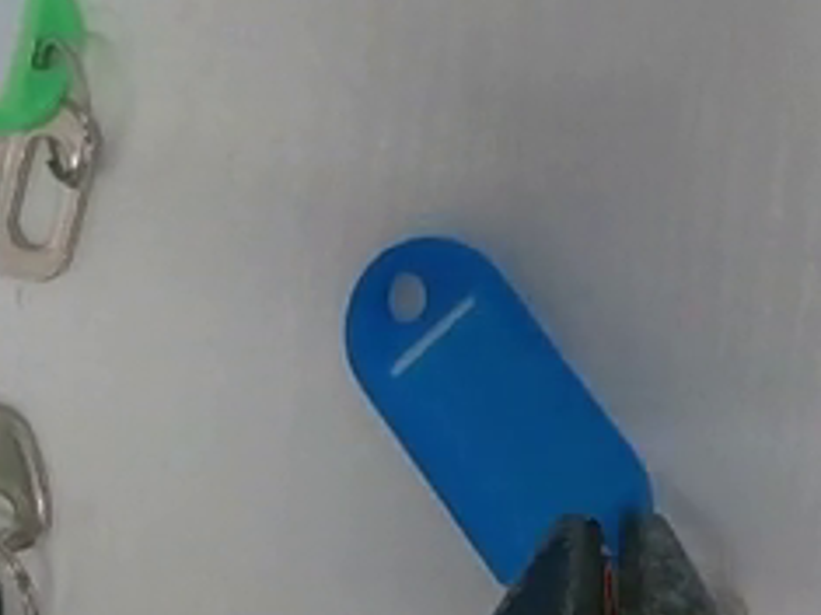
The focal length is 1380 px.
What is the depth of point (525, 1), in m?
0.16
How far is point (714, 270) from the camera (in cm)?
16.0
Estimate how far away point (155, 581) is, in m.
0.18
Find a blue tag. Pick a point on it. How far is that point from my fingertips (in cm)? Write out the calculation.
Where the fingertips would meet: at (620, 540), depth ≈ 14.9 cm
Blue tag: at (459, 368), depth ≈ 16.1 cm
Ahead = object depth − fingertip depth = 16.1 − 14.9 = 1.2 cm
Right of the fingertips ≈ -1.9 cm
Down from the fingertips ≈ -1.9 cm
Straight-line distance = √(ahead² + right² + down²) = √(1.2² + (-1.9)² + (-1.9)²) = 2.9 cm
